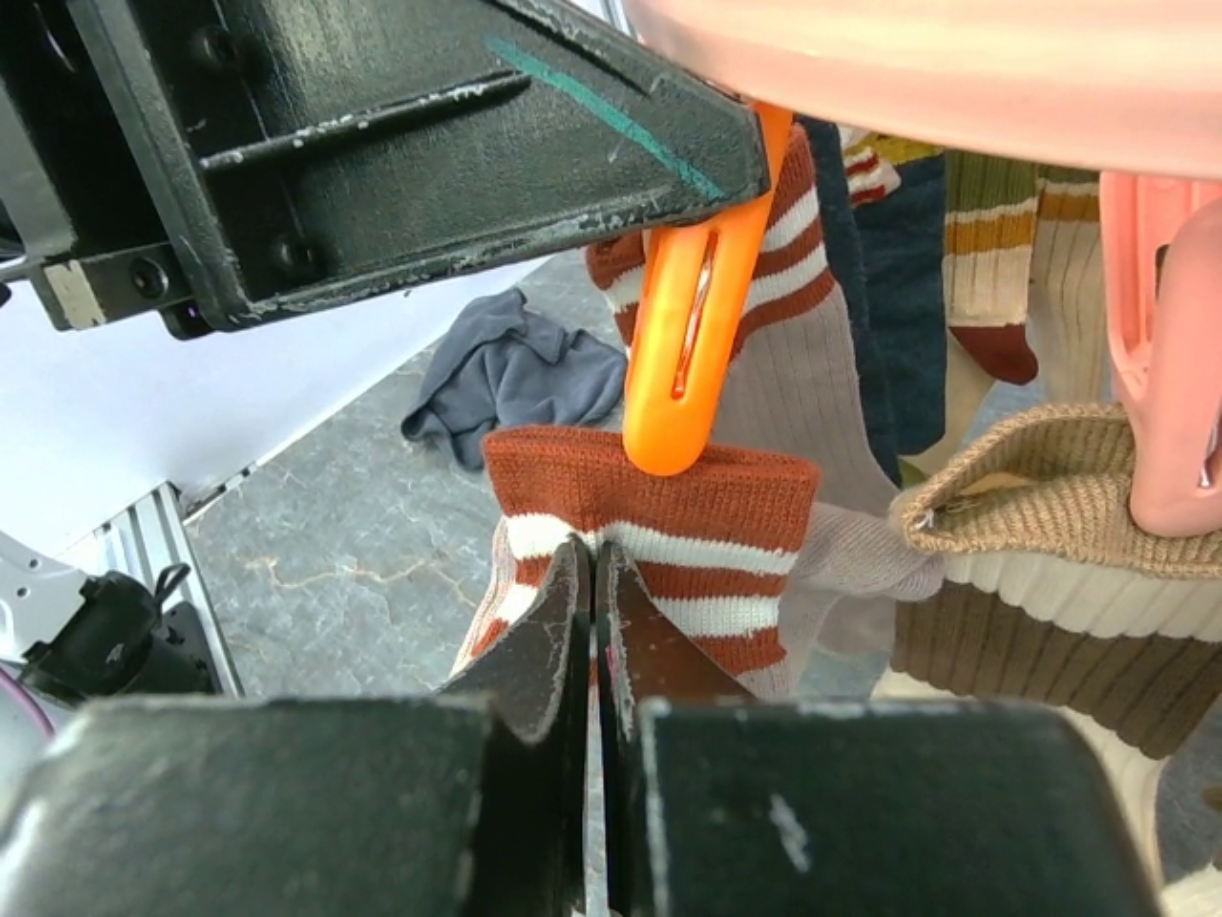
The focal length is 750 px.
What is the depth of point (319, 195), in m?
0.114
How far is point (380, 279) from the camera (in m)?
0.113
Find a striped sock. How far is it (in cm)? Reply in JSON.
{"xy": [715, 533], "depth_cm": 14.1}
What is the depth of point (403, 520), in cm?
66.5
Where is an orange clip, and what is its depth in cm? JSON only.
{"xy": [697, 266], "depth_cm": 11.6}
